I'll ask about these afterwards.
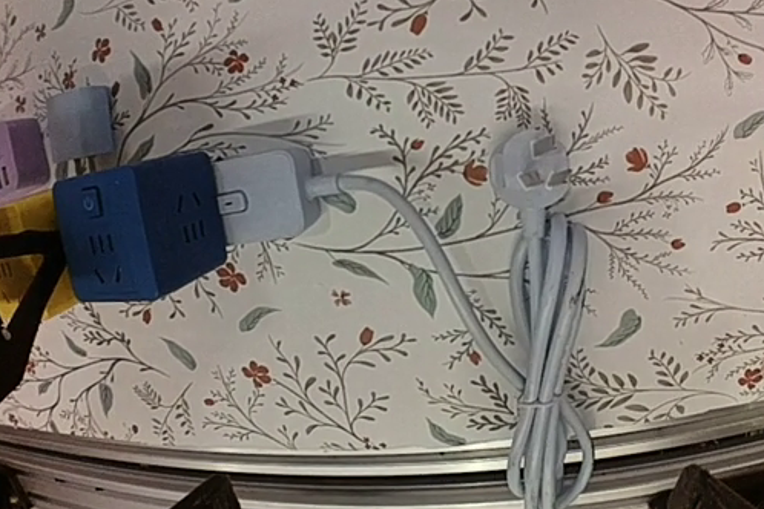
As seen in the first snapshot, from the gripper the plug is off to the left.
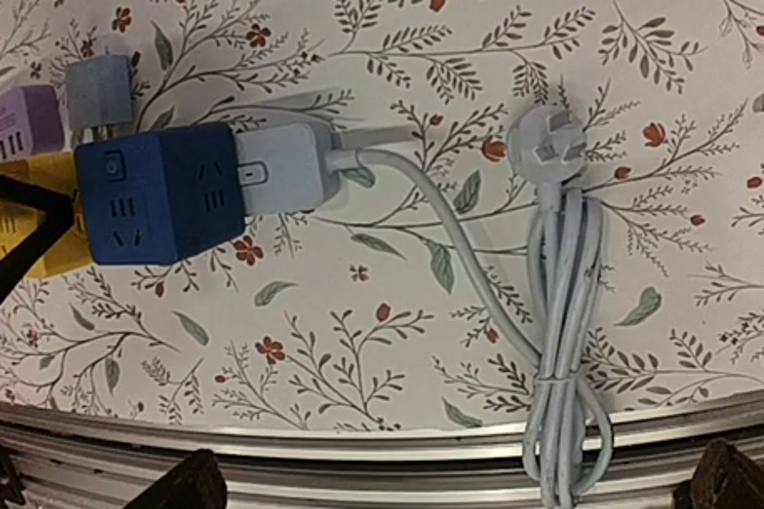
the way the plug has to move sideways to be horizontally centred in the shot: left.
